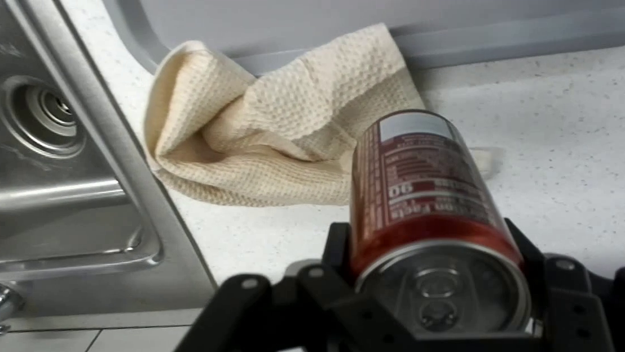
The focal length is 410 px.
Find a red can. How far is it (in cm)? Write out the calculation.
Location: (436, 260)
Edges: (352, 229), (501, 216)
Size in pixels = √((501 - 352)² + (229 - 216)²) = 150 px
Actual size ≈ 5.0 cm
Depth = focal length × actual size / size in pixels = 410 × 5.0 / 150 = 13.7 cm
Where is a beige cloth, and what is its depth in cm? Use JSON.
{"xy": [250, 136], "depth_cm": 33.0}
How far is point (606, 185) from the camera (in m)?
0.36
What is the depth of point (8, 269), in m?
0.53
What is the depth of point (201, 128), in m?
0.33
